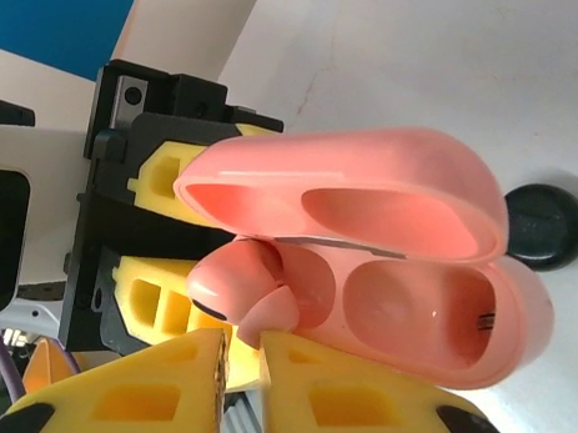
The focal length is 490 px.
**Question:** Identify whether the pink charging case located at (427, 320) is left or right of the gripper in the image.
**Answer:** Pretty sure it's right.

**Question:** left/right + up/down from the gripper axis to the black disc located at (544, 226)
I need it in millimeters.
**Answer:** It's 163 millimeters to the right and 68 millimeters down.

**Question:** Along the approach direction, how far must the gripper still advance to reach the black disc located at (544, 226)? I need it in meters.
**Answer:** Still 0.154 meters.

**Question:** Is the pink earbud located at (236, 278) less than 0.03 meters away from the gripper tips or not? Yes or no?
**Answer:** yes

